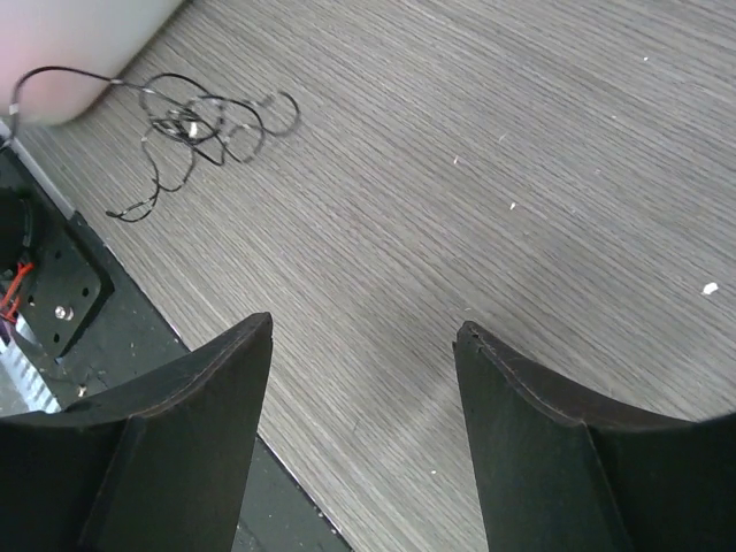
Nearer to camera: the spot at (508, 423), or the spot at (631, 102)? the spot at (508, 423)
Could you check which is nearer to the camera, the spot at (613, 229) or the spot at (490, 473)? the spot at (490, 473)
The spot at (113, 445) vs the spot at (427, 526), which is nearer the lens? the spot at (113, 445)
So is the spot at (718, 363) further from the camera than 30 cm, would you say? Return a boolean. false
